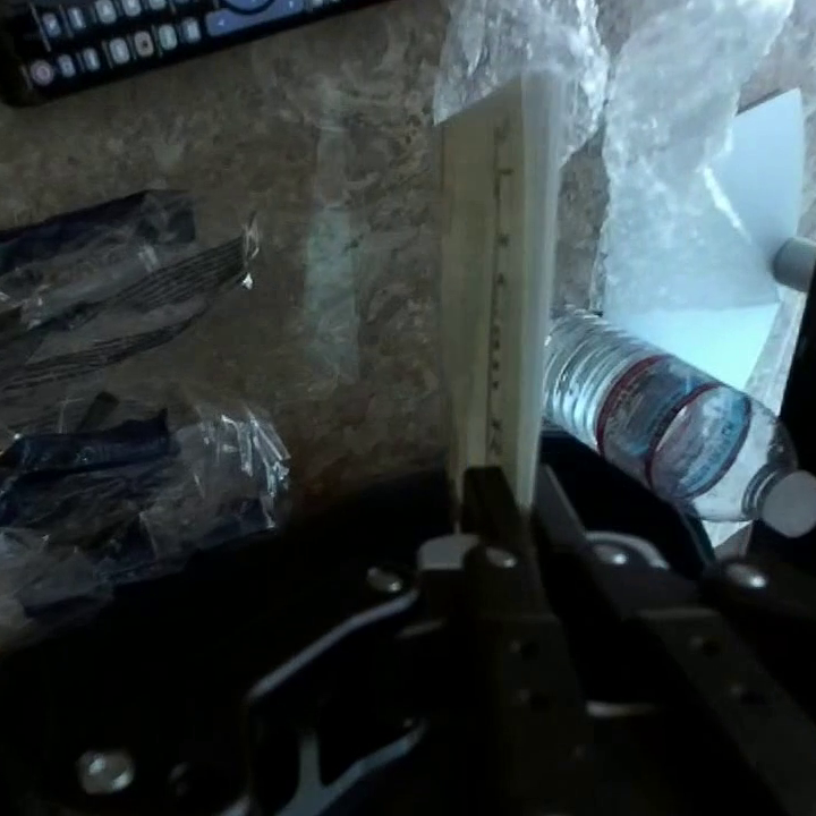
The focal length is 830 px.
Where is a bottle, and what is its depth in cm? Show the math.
Position in the image: (672, 426)
Endpoints: (650, 490), (710, 377)
Apparent size = √((710 − 650)² + (490 − 377)²) = 128 px
Actual size ≈ 6.4 cm
Depth = focal length × actual size ÷ apparent size = 830 × 6.4 ÷ 128 = 41.5 cm
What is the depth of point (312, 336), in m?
0.425
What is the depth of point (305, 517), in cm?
47.9
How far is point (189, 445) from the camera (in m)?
0.368
